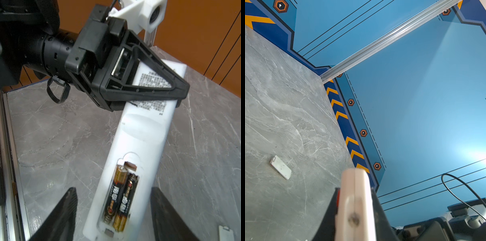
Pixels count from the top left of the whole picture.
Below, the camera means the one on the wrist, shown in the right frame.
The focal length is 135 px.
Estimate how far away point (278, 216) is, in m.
0.269
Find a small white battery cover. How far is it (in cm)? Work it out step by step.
Pixel: (280, 170)
Endpoints: (272, 158), (290, 176)
Size in pixels = √((290 − 272)² + (176 − 158)²) = 25 px
Actual size ≈ 6.2 cm
Distance from the camera = focal length × actual size / size in pixels = 135 × 6.2 / 25 = 33.5 cm
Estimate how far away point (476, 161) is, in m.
0.664
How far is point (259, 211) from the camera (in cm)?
24.2
